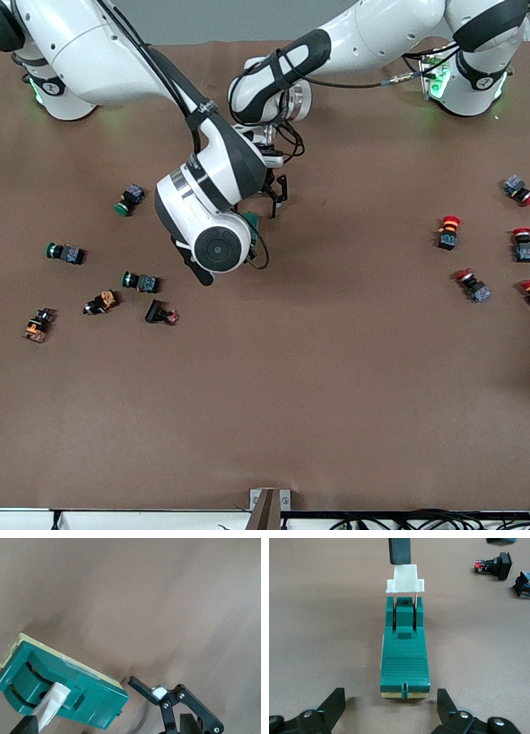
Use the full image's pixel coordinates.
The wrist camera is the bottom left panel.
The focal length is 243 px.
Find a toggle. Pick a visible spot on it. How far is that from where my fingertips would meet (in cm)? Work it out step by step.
Where the fingertips would meet: pixel (109, 718), depth ≈ 16.4 cm
Toggle: pixel (52, 708), depth ≈ 16.5 cm
Ahead = object depth - fingertip depth = 16.5 - 16.4 = 0.1 cm
Right of the fingertips ≈ -3.9 cm
Down from the fingertips ≈ -0.7 cm
Distance = √(ahead² + right² + down²) = √(0.1² + (-3.9)² + (-0.7)²) = 4.0 cm
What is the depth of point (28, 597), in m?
0.196
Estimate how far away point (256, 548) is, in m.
0.291
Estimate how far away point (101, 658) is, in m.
0.249
